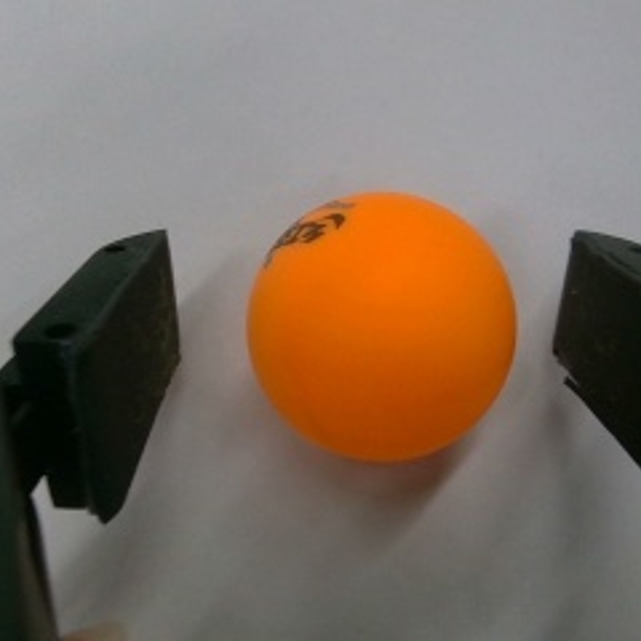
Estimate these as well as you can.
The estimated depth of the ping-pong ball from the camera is 7.2 cm.
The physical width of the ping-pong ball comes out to 3.7 cm.
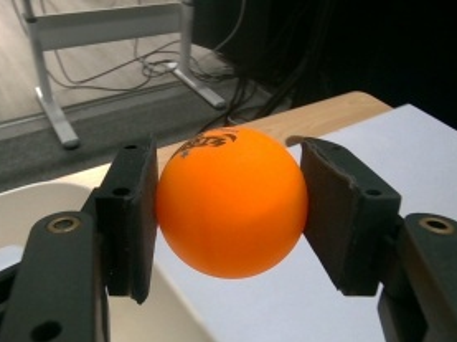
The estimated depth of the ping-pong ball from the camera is 9.6 cm.
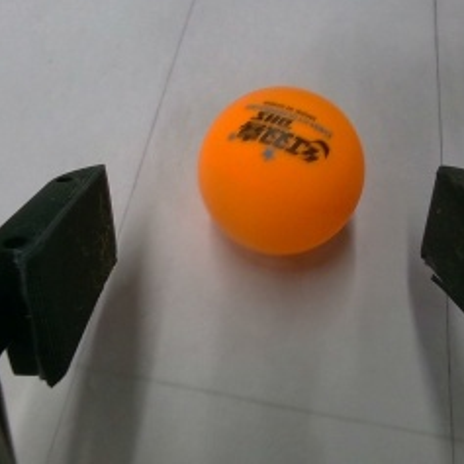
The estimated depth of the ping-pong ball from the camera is 8.6 cm.
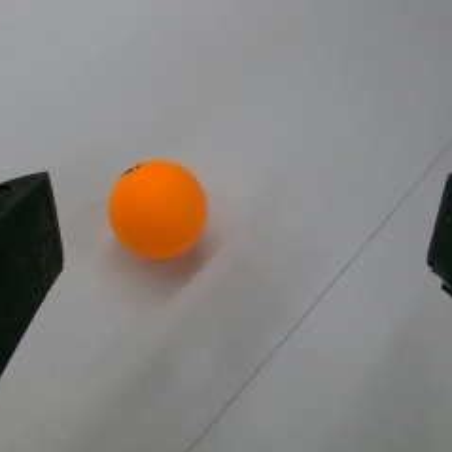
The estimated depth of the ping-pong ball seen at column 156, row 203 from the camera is 15.1 cm.
